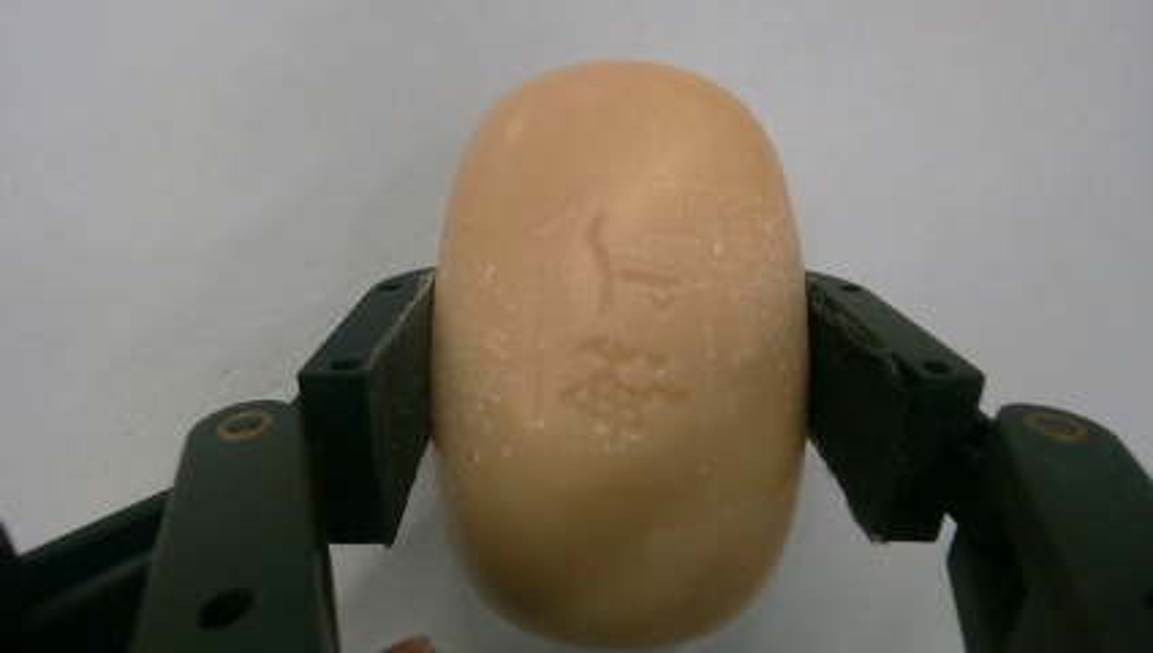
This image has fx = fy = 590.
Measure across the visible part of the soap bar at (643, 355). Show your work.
Real size ~ 5.7 cm
Edges: (433, 355), (806, 355)
Size in the image = 806 - 433 = 373 px
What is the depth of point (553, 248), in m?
0.083
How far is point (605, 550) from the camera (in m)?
0.080
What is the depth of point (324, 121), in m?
0.131
